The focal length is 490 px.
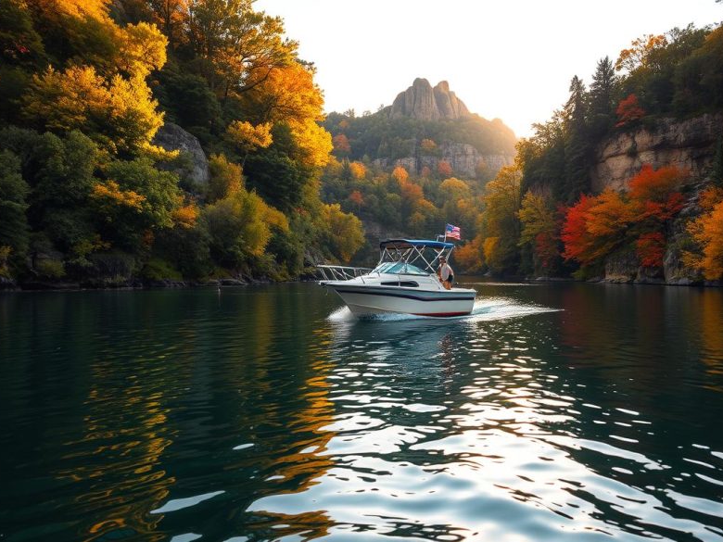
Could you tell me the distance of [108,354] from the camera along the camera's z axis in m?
12.2

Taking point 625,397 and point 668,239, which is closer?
point 625,397

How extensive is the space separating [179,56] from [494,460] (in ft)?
218

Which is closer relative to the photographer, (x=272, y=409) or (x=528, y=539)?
(x=528, y=539)

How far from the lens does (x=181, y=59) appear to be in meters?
60.4

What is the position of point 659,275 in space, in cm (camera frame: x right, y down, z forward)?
(3225, 51, 5128)

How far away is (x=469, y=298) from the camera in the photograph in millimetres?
21742

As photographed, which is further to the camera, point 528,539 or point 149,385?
point 149,385

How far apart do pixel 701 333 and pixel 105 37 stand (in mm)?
48257

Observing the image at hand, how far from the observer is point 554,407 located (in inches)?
301

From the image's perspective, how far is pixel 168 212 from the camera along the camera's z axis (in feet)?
135

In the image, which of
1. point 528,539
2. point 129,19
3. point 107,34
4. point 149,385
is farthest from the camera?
point 129,19

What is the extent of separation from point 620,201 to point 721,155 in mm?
12059

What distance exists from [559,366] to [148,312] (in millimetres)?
17362

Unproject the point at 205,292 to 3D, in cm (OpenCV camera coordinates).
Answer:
(-1133, 156, 3640)

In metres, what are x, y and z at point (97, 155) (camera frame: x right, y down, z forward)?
(-19.64, -8.67, 37.71)

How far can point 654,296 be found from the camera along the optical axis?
30743 mm

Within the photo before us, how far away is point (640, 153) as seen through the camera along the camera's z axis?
60012 mm

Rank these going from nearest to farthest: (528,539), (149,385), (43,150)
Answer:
1. (528,539)
2. (149,385)
3. (43,150)

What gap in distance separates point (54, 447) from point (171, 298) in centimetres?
2478

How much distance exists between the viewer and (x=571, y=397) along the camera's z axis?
8212mm

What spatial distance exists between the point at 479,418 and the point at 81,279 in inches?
1481

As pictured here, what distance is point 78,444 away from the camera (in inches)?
244
